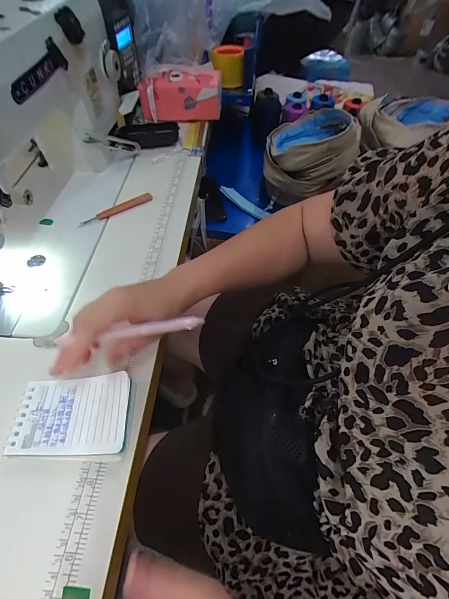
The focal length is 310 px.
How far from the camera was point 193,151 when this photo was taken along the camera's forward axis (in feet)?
1.972

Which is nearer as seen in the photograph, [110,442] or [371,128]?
[110,442]

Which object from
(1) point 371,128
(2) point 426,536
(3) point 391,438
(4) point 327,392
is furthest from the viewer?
(1) point 371,128

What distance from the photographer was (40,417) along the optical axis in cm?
29.6

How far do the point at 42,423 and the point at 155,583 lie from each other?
0.571 ft

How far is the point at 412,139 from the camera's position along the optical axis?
63.0 cm

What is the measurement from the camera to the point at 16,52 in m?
0.352

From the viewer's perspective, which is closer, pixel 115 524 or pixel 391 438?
pixel 391 438

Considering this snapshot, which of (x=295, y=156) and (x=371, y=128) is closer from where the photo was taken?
(x=295, y=156)

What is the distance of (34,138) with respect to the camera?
1.714 feet

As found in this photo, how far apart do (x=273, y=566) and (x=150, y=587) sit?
222mm

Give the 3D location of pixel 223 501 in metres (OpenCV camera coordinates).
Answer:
(-0.001, 0.255, 0.393)

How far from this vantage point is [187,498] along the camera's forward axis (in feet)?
1.564

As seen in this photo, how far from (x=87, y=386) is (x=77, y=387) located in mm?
10

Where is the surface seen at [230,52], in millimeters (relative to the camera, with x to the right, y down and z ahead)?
(14, -580, 730)

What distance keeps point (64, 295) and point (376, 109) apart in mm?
732

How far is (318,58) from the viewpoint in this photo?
197.5cm

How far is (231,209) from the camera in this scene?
0.741 metres

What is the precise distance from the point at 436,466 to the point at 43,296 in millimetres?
433

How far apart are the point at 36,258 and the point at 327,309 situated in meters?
0.452

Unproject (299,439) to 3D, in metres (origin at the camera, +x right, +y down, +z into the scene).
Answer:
(0.072, 0.134, 0.298)

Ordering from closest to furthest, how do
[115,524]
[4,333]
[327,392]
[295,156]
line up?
[115,524] → [327,392] → [4,333] → [295,156]

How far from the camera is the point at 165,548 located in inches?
17.63
